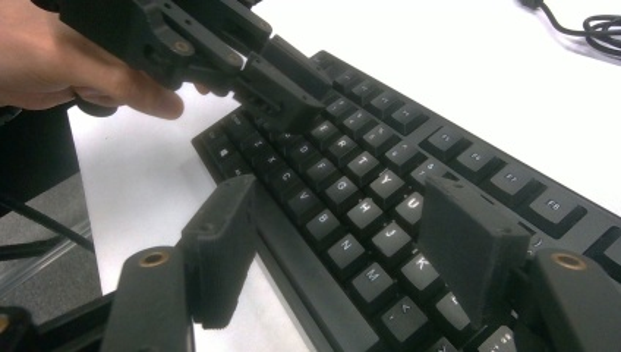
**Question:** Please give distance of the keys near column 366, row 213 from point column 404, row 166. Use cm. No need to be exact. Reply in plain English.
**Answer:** Just about 3 cm.

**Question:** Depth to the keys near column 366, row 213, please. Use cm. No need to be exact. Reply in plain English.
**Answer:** The keys near column 366, row 213 sits about 16 cm away.

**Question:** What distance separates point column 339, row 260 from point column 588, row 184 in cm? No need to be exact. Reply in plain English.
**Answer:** Approximately 13 cm.

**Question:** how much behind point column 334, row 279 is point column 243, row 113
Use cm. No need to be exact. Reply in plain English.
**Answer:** Point column 243, row 113 is 9 cm farther back.

